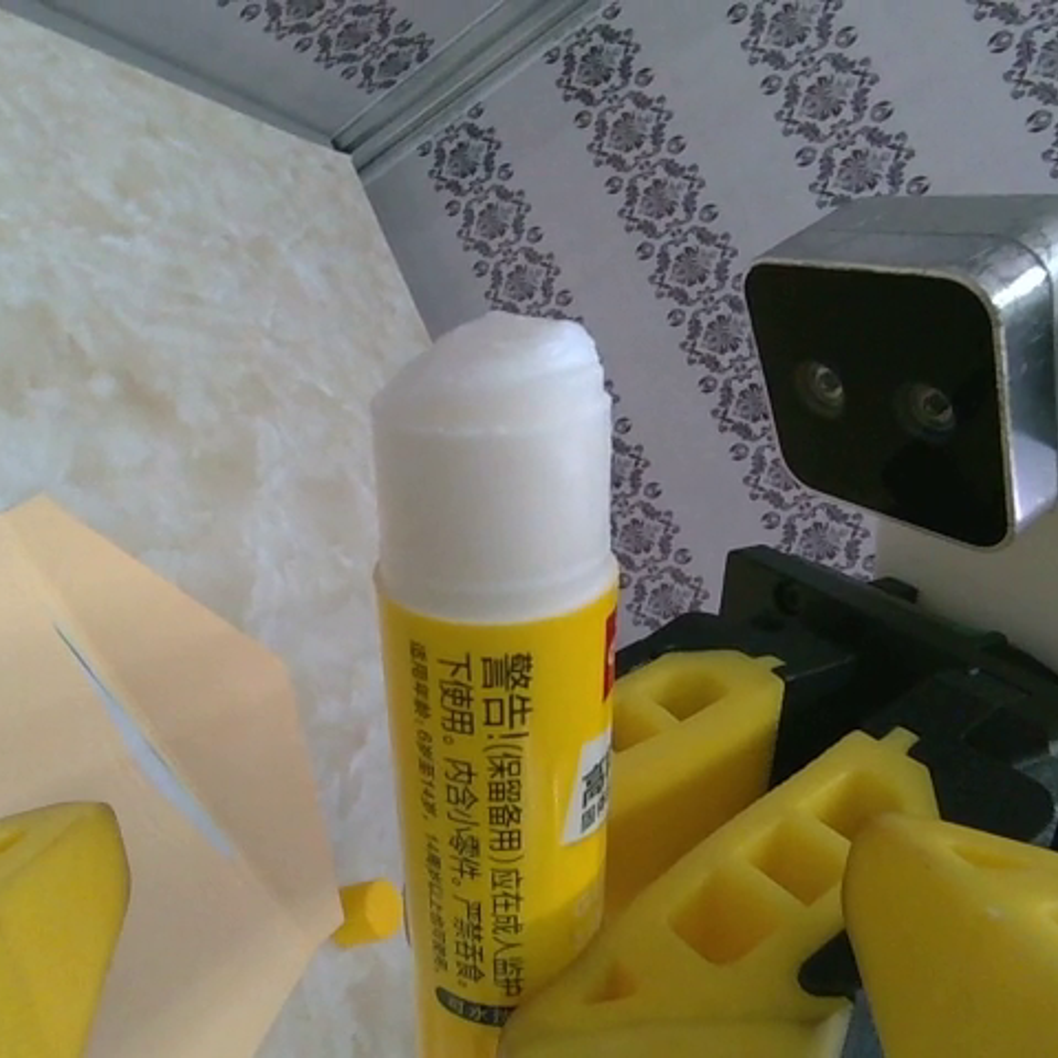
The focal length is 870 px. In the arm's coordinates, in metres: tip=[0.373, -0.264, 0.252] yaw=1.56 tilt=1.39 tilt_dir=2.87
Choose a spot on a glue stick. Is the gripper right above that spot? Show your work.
Glue stick: pixel (497, 571)
Where the gripper would land: (486, 852)
Gap right in the image ~ -0.026 m
Gap up in the image ~ 0.011 m
Image right, in the arm's axes = (cos(yaw), sin(yaw)) = (cos(1.56), sin(1.56)) = (0.011, 1.000)
Image up, in the arm's axes = (-sin(yaw), cos(yaw)) = (-1.000, 0.011)
Move = gap right * image right + gap up * image up = -0.026 * (0.011, 1.000) + 0.011 * (-1.000, 0.011) = (-0.011, -0.026) m
Goal = tip + move = (0.373, -0.264) + (-0.011, -0.026) = (0.362, -0.290) m
Distance to move = sqrt((-0.011)**2 + (-0.026)**2) = 0.028 m
Lined up (within 0.02 m)? 0.028 >= 0.02, so no
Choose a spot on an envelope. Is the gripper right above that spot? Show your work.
Envelope: pixel (16, 671)
Where the gripper would land: (486, 852)
Gap right in the image ~ 0.032 m (measured in the arm's xy plane; from this camera angle, the point appears left of the landing spot)
Gap up in the image ~ 0.142 m
Image right, in the arm's axes = (cos(yaw), sin(yaw)) = (cos(1.56), sin(1.56)) = (0.011, 1.000)
Image up, in the arm's axes = (-sin(yaw), cos(yaw)) = (-1.000, 0.011)
Move = gap right * image right + gap up * image up = 0.032 * (0.011, 1.000) + 0.142 * (-1.000, 0.011) = (-0.142, 0.034) m
Goal = tip + move = (0.373, -0.264) + (-0.142, 0.034) = (0.231, -0.230) m
Distance to move = sqrt((-0.142)**2 + 0.034**2) = 0.146 m
Lined up (within 0.02 m)? 0.146 >= 0.02, so no
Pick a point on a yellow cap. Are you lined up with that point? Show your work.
Yellow cap: pixel (369, 902)
Where the gripper would land: (486, 852)
Gap right in the image ~ 0.204 m (measured in the arm's xy plane; from this camera angle, the point appears left of the landing spot)
Gap up in the image ~ 0.115 m (measured in the arm's xy plane; from this camera angle, the point appears below the landing spot)
Image right, in the arm's axes = (cos(yaw), sin(yaw)) = (cos(1.56), sin(1.56)) = (0.011, 1.000)
Image up, in the arm's axes = (-sin(yaw), cos(yaw)) = (-1.000, 0.011)
Move = gap right * image right + gap up * image up = 0.204 * (0.011, 1.000) + 0.115 * (-1.000, 0.011) = (-0.113, 0.205) m
Goal = tip + move = (0.373, -0.264) + (-0.113, 0.205) = (0.260, -0.059) m
Distance to move = sqrt((-0.113)**2 + 0.205**2) = 0.234 m
Lined up (within 0.02 m)? 0.234 >= 0.02, so no
